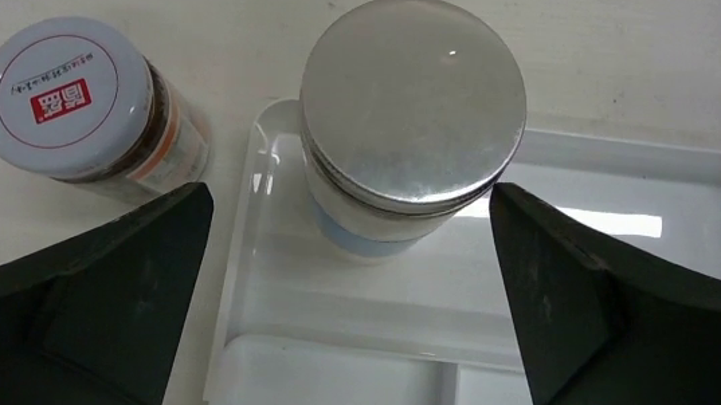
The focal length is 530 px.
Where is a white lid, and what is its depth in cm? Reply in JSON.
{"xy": [62, 95], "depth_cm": 19.0}
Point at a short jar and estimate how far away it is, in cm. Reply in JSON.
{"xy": [415, 99], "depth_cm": 13.3}
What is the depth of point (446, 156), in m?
0.13
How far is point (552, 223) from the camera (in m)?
0.11
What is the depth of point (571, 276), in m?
0.09
